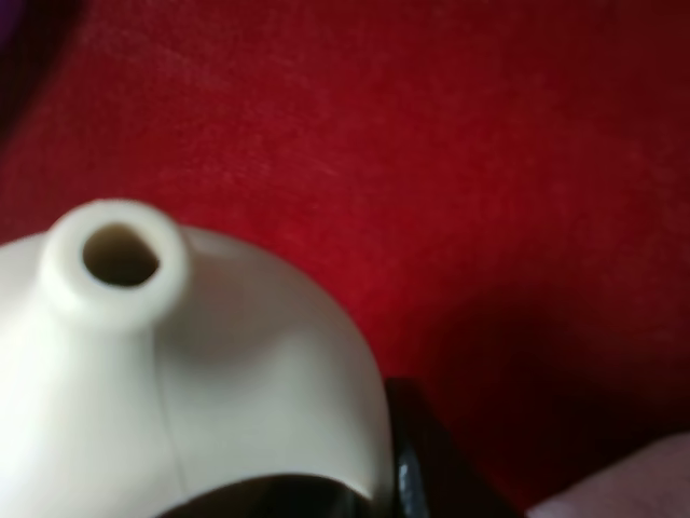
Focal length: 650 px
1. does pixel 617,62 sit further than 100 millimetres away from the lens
Yep.
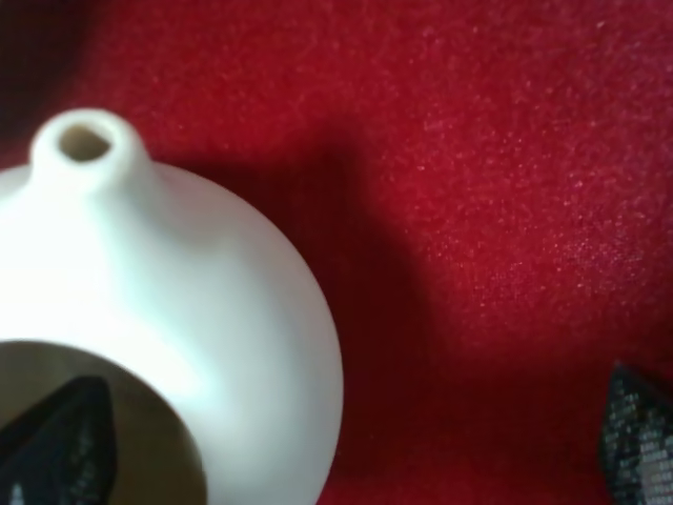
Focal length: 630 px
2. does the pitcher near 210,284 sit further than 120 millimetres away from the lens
Nope.
